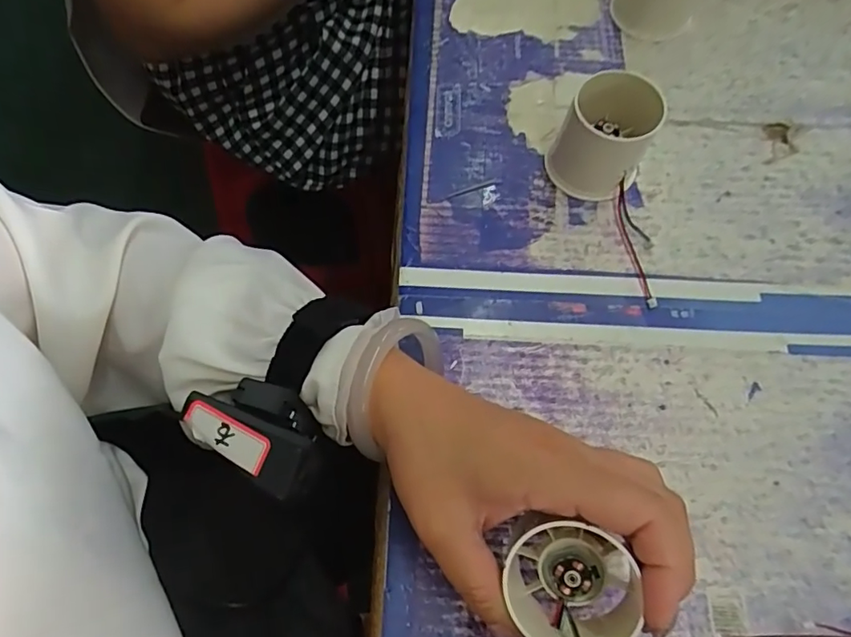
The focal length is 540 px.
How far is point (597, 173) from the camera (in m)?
0.286
